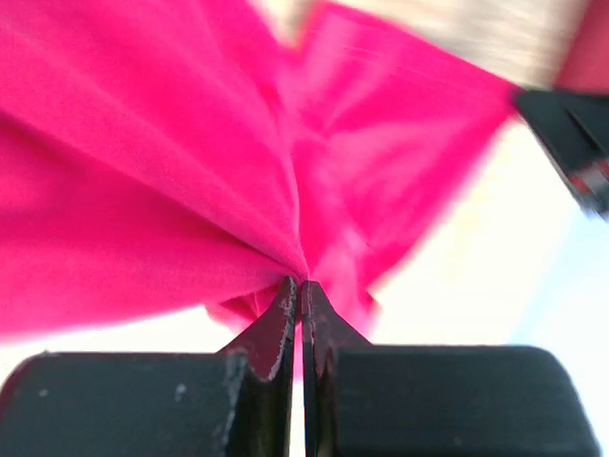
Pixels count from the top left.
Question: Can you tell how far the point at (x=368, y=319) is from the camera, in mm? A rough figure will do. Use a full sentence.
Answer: The distance between the lens and the point at (x=368, y=319) is 414 mm.

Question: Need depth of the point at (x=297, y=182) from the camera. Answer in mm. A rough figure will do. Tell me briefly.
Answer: The point at (x=297, y=182) sits 289 mm from the camera.

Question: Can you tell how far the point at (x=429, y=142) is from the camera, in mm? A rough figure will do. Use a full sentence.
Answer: In this image, the depth of the point at (x=429, y=142) is roughly 341 mm.

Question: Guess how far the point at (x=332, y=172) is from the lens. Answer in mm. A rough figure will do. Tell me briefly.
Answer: The point at (x=332, y=172) sits 306 mm from the camera.

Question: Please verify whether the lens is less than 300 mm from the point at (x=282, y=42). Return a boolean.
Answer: True

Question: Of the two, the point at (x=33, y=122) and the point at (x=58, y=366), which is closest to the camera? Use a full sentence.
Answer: Comparing the point at (x=33, y=122) with the point at (x=58, y=366), the nearer to the camera is the point at (x=58, y=366).

